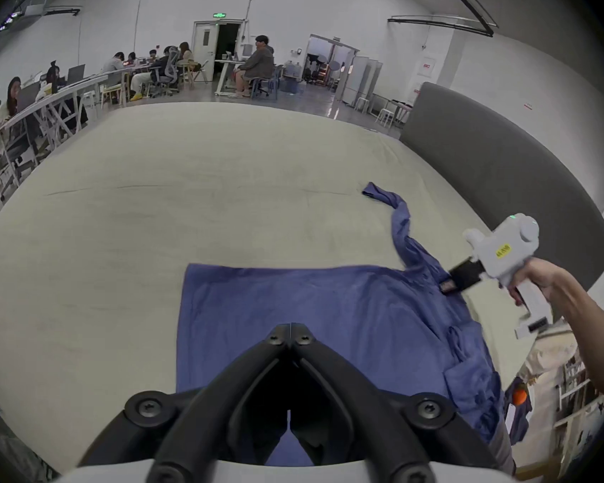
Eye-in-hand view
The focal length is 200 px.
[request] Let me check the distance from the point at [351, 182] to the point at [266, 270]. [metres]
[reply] 0.389 metres
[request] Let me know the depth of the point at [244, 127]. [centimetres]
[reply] 68.5 centimetres
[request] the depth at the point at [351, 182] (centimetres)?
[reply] 55.6 centimetres
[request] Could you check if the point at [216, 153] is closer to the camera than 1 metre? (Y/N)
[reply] Y
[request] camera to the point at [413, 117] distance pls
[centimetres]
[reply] 110.3 centimetres
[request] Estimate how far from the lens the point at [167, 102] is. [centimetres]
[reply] 250.0 centimetres
